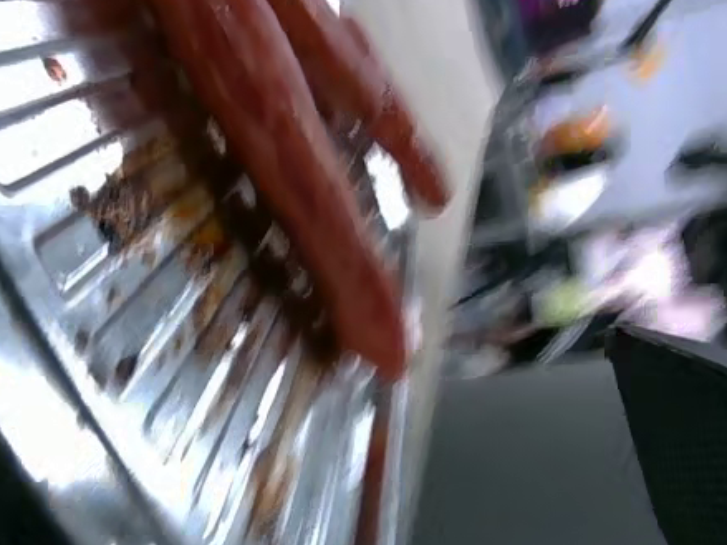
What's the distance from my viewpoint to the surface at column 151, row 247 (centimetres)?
10.3
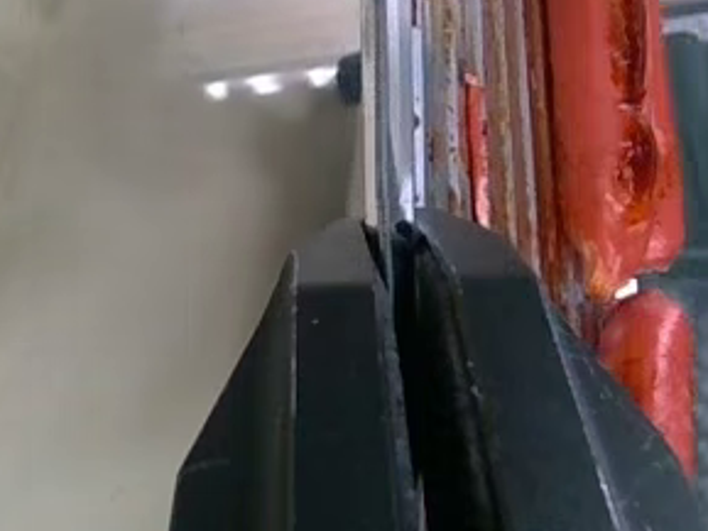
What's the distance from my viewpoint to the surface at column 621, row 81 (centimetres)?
16.0
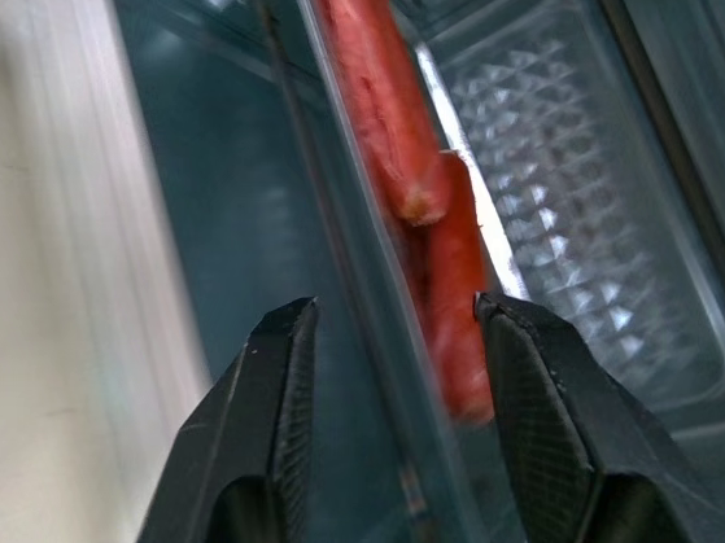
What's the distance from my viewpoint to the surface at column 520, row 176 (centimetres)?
27.2
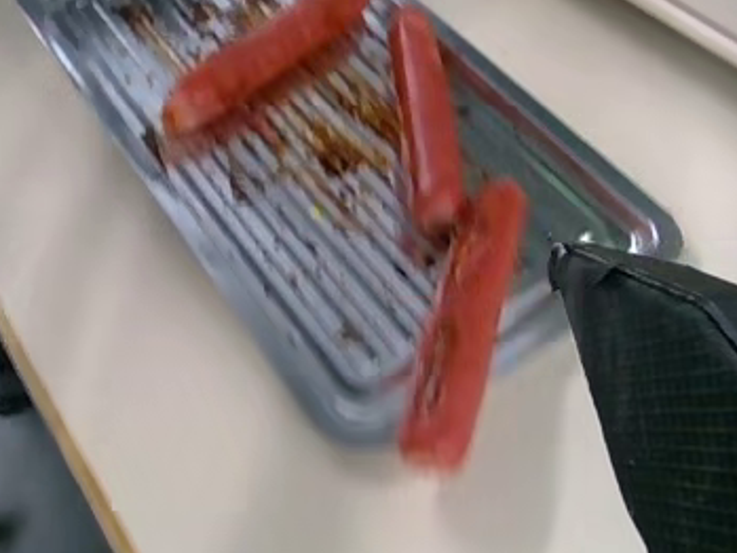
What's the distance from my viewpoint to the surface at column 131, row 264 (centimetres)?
26.7
